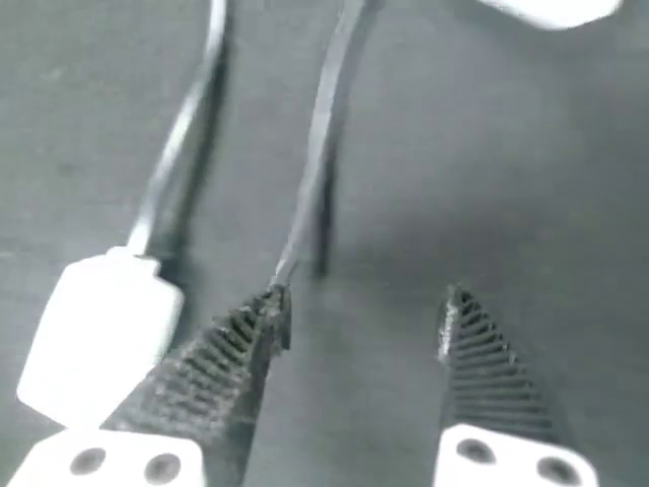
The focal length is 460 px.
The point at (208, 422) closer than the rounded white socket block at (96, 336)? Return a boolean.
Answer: true
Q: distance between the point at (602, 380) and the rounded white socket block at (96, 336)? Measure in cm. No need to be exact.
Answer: approximately 15 cm
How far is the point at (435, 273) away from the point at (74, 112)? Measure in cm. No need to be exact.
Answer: approximately 12 cm
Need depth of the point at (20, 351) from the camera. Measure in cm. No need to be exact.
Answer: approximately 16 cm
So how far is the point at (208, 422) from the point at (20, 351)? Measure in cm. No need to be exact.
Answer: approximately 12 cm
